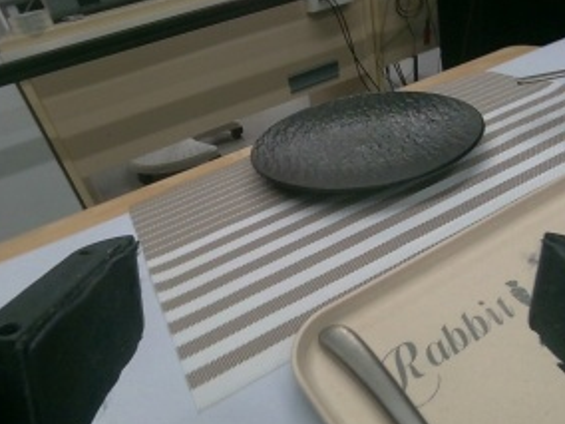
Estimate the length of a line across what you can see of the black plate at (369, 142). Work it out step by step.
Physical size ≈ 20.0 cm
Edges: (250, 154), (482, 128)
Size in pixels = √((482 − 250)² + (154 − 128)²) = 233 px
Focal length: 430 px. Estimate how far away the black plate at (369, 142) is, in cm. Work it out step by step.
Depth = focal length × physical size / size in pixels = 430 × 20.0 / 233 = 36.9 cm
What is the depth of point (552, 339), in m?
0.09
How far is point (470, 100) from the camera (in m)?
0.47
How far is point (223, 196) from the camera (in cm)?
39.5
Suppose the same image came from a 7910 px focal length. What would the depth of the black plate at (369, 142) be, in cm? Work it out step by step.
Depth = focal length × physical size / size in pixels = 7910 × 20.0 / 233 = 679.0 cm
